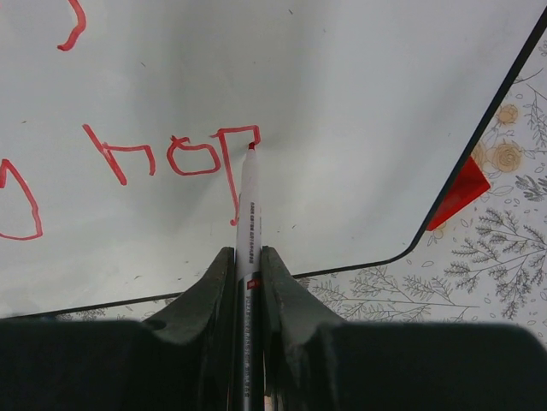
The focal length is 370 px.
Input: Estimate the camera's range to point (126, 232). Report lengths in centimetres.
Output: 22.4 centimetres from the camera.
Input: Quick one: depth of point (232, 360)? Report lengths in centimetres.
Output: 9.6 centimetres.
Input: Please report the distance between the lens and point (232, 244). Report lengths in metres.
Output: Its depth is about 0.255 metres.
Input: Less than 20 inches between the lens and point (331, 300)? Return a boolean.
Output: True
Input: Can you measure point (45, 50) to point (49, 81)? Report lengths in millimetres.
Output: About 13 millimetres apart.
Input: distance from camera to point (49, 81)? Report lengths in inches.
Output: It's about 5.6 inches away.
